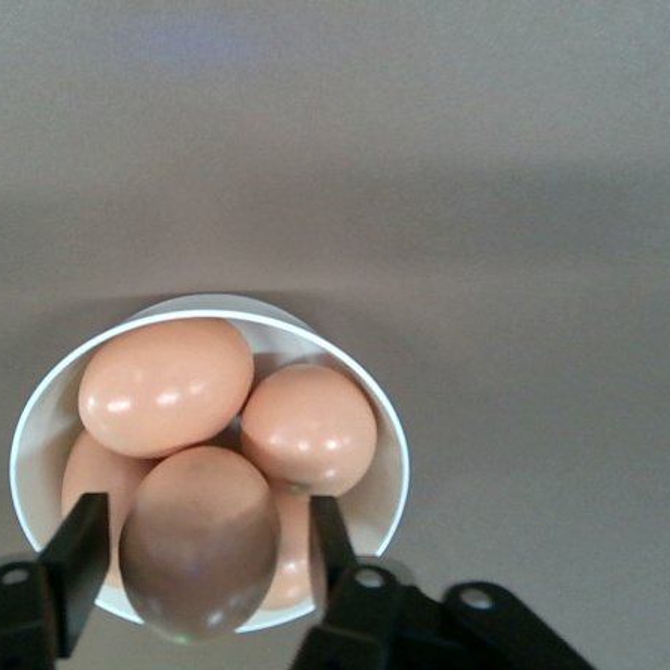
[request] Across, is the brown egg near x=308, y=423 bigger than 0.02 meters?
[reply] Yes.
